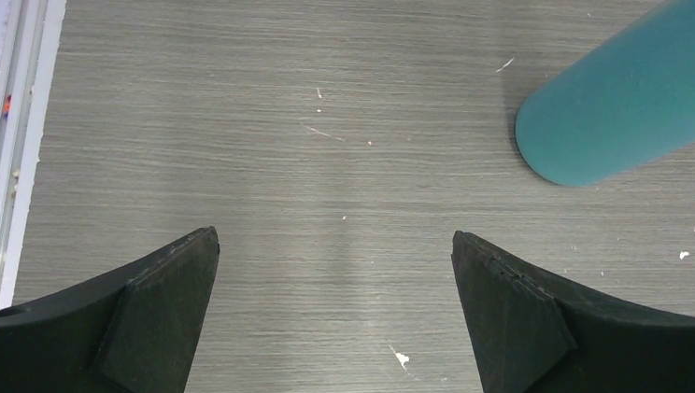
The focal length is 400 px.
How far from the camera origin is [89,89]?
1.171 ft

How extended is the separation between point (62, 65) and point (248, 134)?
0.183 m

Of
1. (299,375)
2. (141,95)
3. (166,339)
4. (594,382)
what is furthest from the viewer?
(141,95)

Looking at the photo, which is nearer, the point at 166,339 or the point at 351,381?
the point at 166,339

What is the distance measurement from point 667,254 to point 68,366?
0.461 metres

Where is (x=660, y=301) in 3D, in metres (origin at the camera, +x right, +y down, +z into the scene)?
(0.282, 0.095, 0.366)

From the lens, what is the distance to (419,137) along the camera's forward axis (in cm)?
37.5

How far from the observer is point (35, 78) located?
0.358 meters

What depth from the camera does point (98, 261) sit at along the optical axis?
0.332 meters

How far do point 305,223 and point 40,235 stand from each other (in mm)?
223

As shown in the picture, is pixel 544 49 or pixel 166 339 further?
pixel 544 49

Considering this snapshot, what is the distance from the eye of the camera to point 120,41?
36.7 cm

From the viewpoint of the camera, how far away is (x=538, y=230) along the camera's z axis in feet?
1.209

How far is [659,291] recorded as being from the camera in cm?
36.8

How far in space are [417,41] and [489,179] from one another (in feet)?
0.496

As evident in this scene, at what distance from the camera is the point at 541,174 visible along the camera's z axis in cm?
36.5

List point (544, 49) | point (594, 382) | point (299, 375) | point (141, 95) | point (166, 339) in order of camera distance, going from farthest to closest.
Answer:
1. point (544, 49)
2. point (141, 95)
3. point (299, 375)
4. point (166, 339)
5. point (594, 382)

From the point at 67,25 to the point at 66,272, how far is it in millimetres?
228

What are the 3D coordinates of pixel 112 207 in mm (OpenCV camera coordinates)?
(-202, 10, 341)

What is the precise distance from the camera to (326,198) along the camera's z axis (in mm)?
358

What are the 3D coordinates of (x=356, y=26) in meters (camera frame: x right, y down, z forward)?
(0.009, -0.166, 0.390)

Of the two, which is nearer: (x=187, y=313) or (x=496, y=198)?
(x=187, y=313)

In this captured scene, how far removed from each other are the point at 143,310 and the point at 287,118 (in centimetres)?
29.2
